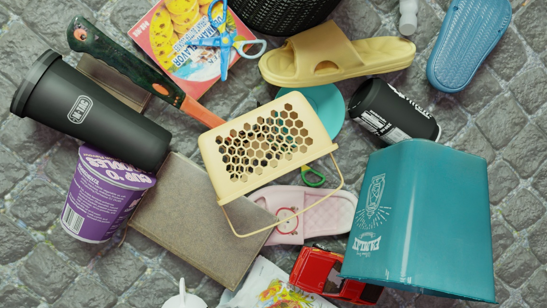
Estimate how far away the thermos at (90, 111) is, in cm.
65.0
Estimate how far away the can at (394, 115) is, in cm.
74.2
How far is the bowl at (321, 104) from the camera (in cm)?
73.4
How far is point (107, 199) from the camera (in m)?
0.626
